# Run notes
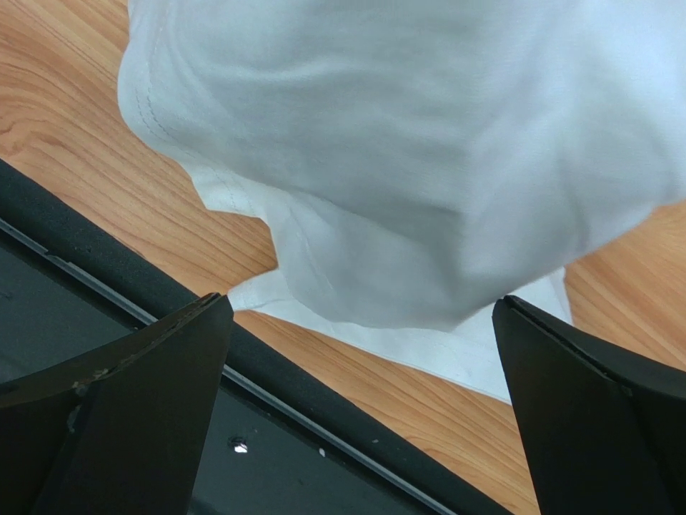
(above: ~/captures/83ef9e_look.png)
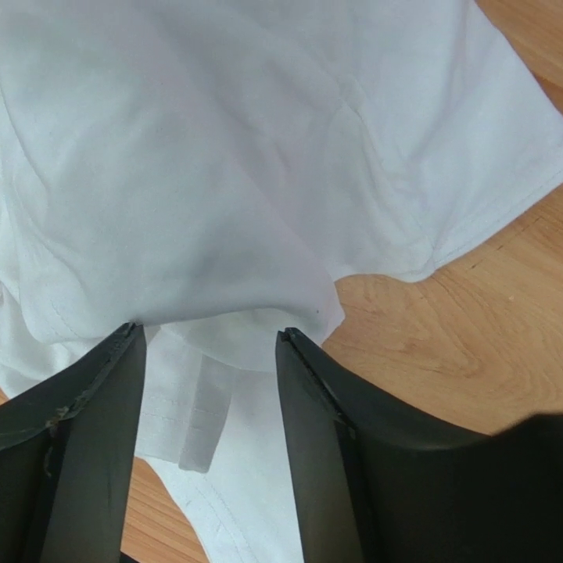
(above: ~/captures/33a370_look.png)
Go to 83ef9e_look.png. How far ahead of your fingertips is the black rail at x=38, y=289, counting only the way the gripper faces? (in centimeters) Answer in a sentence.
The approach depth from the fingertips to the black rail at x=38, y=289 is about 2.8 cm.
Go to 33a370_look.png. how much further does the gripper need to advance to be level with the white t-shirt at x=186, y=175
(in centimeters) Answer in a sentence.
For the fingertips to be even with the white t-shirt at x=186, y=175, the arm must advance 2.8 cm.
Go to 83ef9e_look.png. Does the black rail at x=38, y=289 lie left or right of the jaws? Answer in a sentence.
The black rail at x=38, y=289 lies to the gripper's left.
